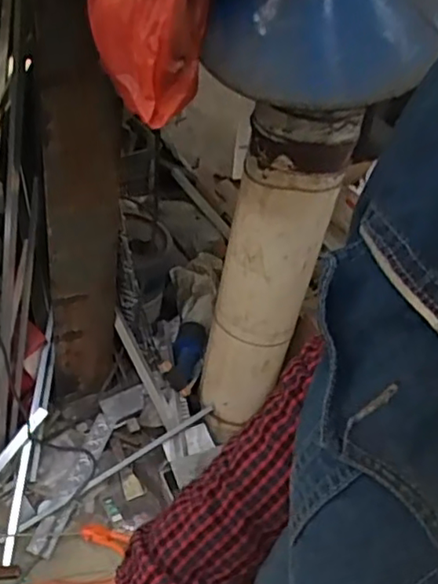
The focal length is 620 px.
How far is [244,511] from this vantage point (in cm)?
46.8

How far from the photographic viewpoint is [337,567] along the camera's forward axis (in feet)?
0.85

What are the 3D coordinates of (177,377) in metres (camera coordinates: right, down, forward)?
(-0.116, 0.240, 1.688)

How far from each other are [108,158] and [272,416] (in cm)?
94.1

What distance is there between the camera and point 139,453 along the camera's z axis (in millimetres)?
1551

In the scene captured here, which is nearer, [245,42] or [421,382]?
[421,382]

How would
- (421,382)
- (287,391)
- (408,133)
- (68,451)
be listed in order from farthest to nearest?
(68,451) → (287,391) → (408,133) → (421,382)

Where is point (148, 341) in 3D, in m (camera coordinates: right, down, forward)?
(-0.200, 0.143, 1.724)

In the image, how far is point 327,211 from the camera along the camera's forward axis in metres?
1.28

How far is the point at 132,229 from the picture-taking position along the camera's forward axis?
1729 millimetres

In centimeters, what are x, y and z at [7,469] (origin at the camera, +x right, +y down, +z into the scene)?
(-52.8, 44.5, 147.0)

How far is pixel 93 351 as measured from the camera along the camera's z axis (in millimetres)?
1629

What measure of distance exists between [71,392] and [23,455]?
0.27 meters

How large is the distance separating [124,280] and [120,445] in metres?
0.45

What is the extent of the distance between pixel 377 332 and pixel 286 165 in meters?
0.96

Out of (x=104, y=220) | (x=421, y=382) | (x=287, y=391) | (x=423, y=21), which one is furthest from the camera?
(x=104, y=220)

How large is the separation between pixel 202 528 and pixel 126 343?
121.8 centimetres

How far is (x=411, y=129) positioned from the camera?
290 mm

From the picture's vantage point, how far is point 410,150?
28.9 centimetres

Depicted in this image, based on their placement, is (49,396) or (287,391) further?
(49,396)

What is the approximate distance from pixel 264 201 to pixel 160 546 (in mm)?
883

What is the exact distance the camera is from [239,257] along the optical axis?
137.7 cm

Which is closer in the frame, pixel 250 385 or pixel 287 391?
pixel 287 391
